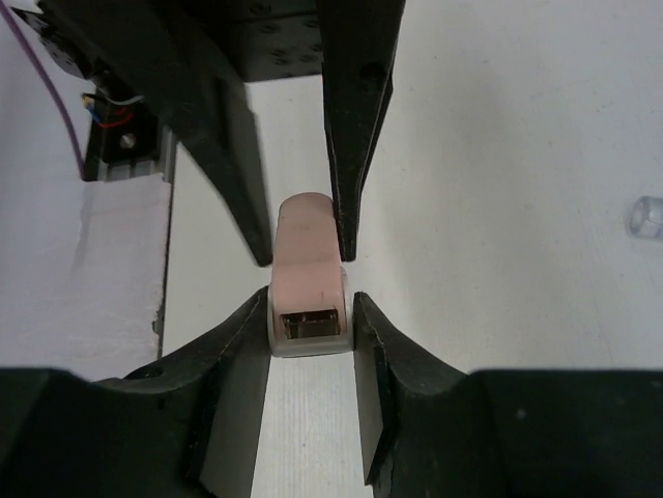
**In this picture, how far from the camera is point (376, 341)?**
10 cm

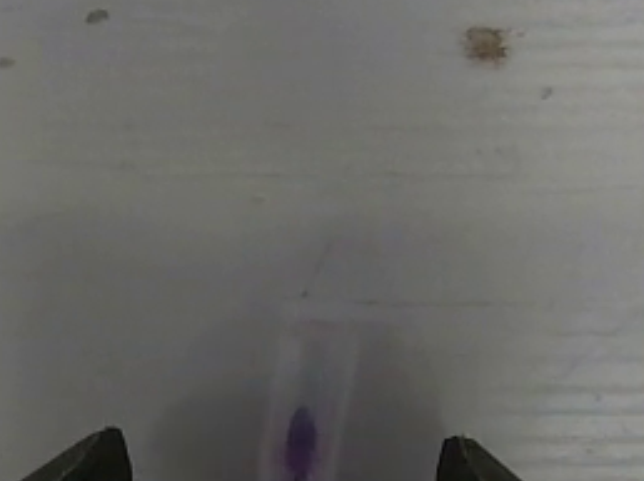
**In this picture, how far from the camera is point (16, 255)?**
15 cm

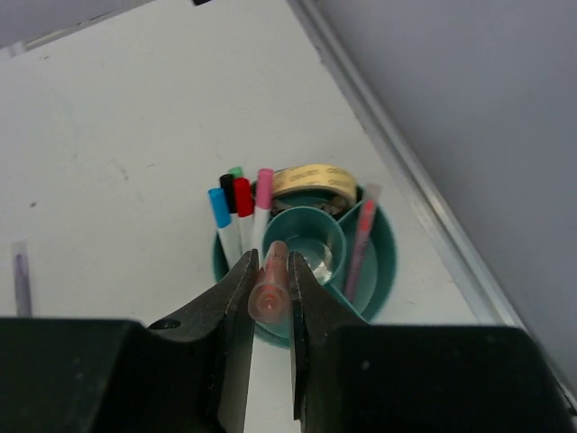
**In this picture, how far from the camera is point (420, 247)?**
37 cm

